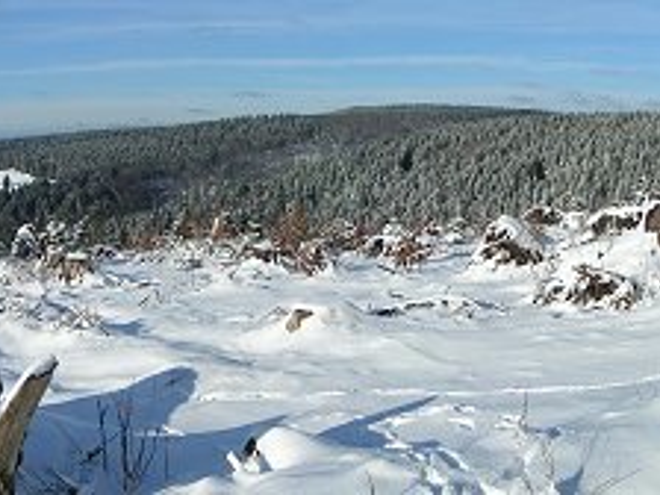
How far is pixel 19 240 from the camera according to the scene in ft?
82.2

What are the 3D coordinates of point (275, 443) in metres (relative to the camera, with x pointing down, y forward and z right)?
(1.00, 6.42, -0.29)

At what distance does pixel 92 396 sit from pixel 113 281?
9.09 metres

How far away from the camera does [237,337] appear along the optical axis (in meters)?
12.2

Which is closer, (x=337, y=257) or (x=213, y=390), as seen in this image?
(x=213, y=390)

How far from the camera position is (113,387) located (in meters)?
9.37

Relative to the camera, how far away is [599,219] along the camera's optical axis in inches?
833

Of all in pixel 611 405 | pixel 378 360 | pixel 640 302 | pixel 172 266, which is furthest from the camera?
pixel 172 266

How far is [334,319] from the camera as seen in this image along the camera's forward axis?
11660mm

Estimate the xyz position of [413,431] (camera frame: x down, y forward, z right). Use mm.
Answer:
(1016, 7133, 437)

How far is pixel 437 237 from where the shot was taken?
1055 inches

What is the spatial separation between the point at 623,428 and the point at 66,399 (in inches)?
149

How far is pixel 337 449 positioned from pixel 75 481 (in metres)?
1.31

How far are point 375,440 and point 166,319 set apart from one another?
707 cm

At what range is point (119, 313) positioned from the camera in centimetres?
1418

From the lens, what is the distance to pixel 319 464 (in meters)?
6.06

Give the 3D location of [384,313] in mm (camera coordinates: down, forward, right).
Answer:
(681, 13217, 516)

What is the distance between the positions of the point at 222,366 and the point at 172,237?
71.7 feet

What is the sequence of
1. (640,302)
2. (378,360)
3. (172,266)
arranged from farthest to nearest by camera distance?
(172,266)
(640,302)
(378,360)

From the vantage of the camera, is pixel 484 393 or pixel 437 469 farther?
pixel 484 393

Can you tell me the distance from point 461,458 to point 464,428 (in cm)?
71

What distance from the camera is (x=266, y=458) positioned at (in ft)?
20.7

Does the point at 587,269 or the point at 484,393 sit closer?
the point at 484,393
